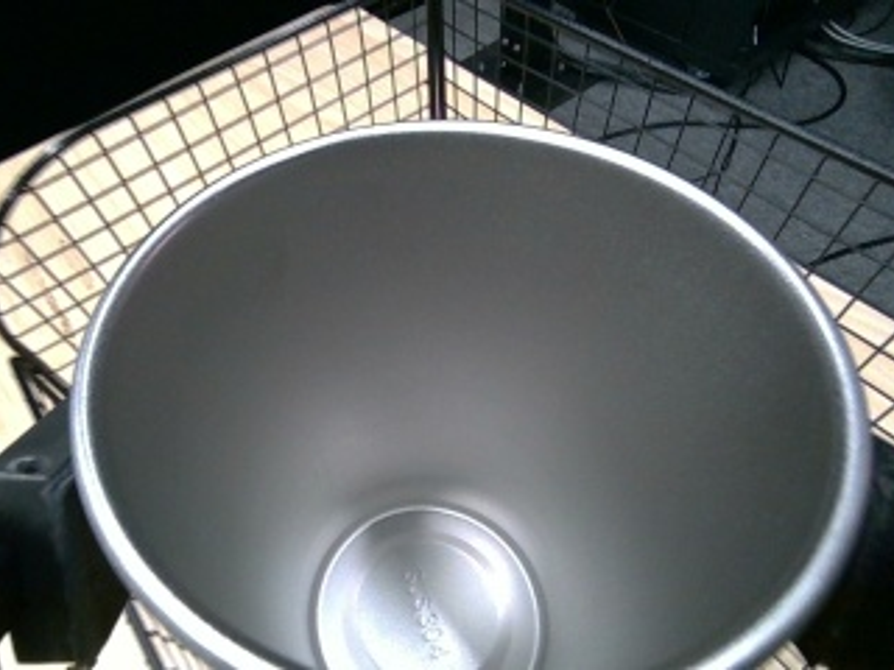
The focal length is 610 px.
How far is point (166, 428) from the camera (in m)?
0.079
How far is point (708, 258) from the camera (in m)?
0.076
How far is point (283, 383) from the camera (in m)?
0.104
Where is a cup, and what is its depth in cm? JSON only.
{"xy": [473, 420], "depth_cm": 12.2}
